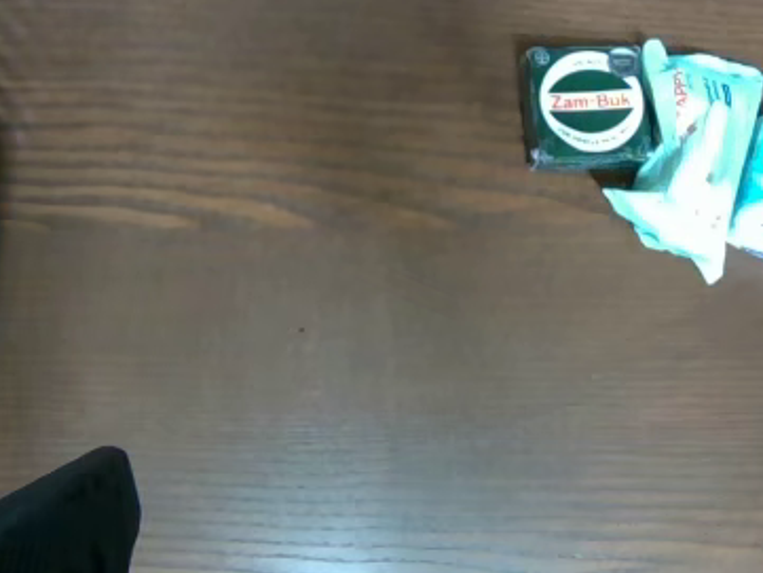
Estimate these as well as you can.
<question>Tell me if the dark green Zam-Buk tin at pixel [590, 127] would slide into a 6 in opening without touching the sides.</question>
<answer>Yep</answer>
